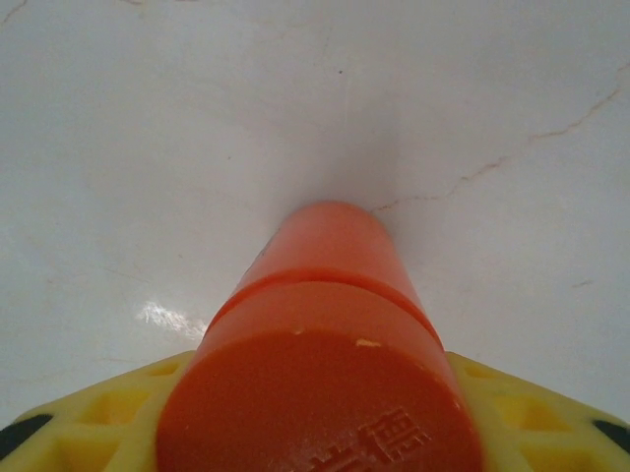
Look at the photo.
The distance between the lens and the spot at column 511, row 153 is 145 millimetres.
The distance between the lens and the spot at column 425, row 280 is 161 millimetres.
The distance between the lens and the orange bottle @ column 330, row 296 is 65 millimetres.
